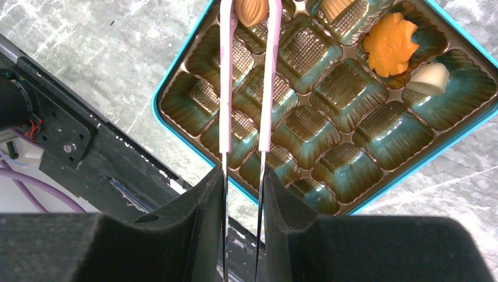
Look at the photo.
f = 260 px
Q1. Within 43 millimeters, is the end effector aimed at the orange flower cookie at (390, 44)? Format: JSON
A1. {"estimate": false}

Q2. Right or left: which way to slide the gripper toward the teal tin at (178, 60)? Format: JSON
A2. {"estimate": "left"}

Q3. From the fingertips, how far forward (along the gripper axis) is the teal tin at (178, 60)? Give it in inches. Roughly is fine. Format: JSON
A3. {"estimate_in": 3}

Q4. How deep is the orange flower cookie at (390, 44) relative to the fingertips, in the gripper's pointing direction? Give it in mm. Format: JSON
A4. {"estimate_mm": 83}

